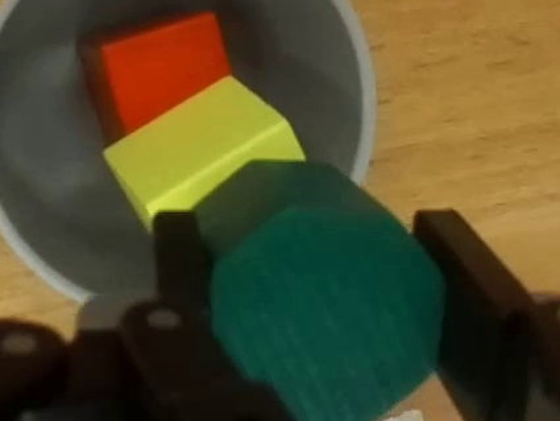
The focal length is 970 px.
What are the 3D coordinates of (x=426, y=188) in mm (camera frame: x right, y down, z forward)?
(41, -7, 288)

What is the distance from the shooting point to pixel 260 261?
15.5 cm

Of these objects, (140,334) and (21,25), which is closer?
(140,334)

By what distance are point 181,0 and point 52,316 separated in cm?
9.0

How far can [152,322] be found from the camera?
12.5cm

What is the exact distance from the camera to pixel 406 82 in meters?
0.279

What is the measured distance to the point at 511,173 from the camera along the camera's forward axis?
0.977ft

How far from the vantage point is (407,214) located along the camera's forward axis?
0.943ft

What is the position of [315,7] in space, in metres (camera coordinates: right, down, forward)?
(0.007, -0.043, 0.208)

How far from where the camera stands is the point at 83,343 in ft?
0.414

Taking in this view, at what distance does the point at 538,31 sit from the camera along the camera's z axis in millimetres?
292

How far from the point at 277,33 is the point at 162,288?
0.103 m

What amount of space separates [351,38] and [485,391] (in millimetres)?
88

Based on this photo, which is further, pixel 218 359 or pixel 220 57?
pixel 220 57

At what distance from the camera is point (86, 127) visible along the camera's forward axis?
0.244m

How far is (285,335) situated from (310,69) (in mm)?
84

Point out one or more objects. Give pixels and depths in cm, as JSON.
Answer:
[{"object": "orange-red angular block", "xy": [168, 66], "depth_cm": 21.6}, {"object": "yellow angular block", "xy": [204, 145], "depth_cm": 19.9}]
